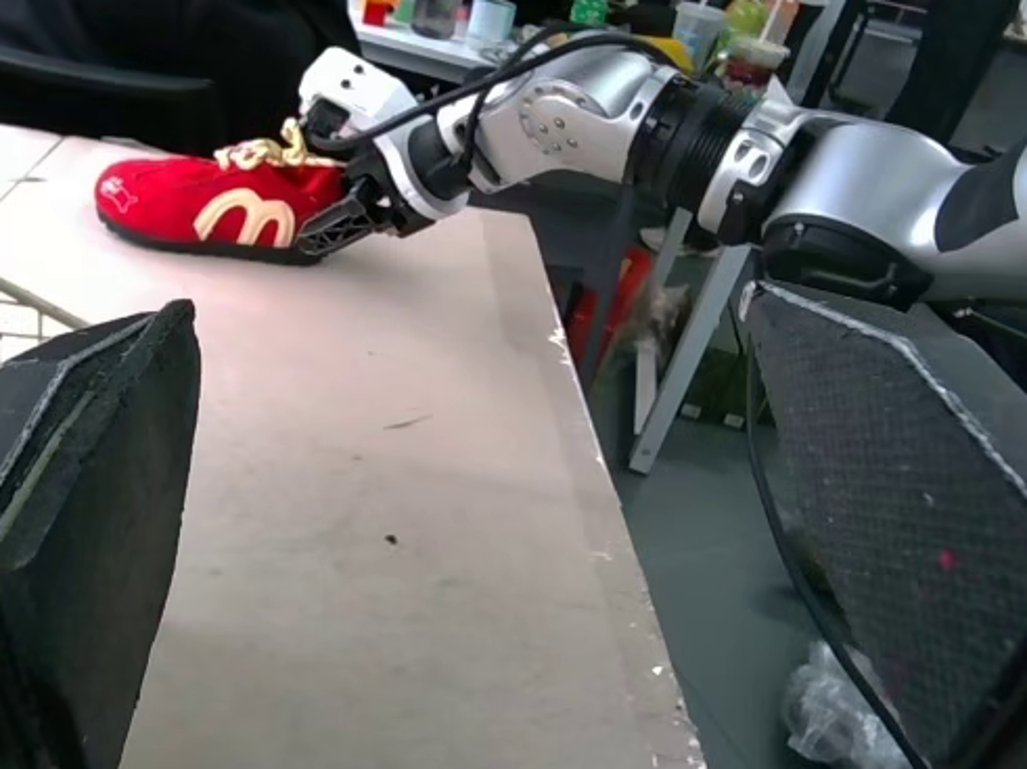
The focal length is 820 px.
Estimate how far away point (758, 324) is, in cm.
10.1
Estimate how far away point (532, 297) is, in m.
0.553
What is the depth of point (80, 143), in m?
0.642
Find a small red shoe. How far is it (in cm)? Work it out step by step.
Pixel: (241, 201)
Opposite edges: (121, 237), (338, 182)
Span in pixels = √((338 - 121)² + (237 - 182)²) = 224 px
Real span ≈ 13.8 cm
Distance from the camera = focal length · real span / span in pixels = 820 · 13.8 / 224 = 50.5 cm
